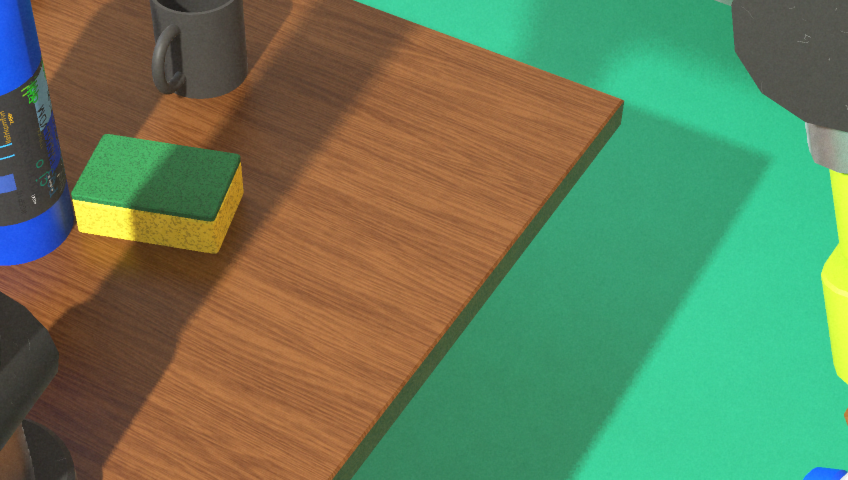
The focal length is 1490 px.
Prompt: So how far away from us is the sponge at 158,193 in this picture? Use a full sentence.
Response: From the viewpoint of this photo, the sponge at 158,193 is 1.090 m away.

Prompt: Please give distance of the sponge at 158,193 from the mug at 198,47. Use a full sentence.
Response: The 3D distance between the sponge at 158,193 and the mug at 198,47 comes to 0.159 m.

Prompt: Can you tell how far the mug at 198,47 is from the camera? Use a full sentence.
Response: The distance between the lens and the mug at 198,47 is 1.193 m.

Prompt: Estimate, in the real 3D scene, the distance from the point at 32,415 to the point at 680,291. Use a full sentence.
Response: The point at 680,291 lies at a distance from the point at 32,415 of about 1.106 m.

